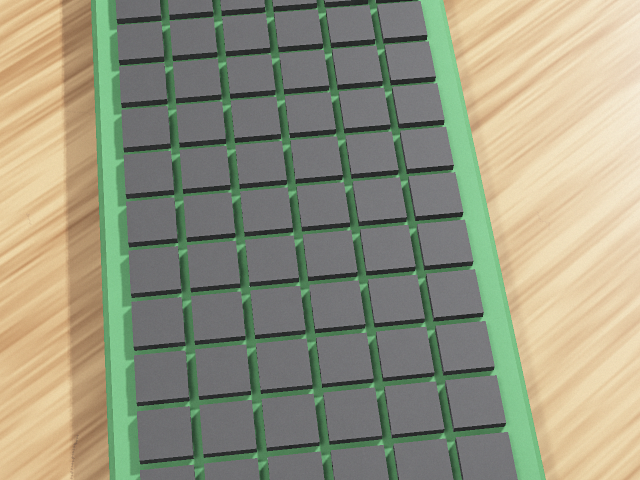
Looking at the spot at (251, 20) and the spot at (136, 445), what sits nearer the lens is the spot at (136, 445).
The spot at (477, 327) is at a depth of 0.426 metres.
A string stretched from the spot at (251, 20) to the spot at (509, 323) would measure 0.148 metres.
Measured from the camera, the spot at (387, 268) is 0.437 metres away.
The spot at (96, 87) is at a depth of 0.478 metres.
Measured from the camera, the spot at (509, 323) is 0.431 metres away.
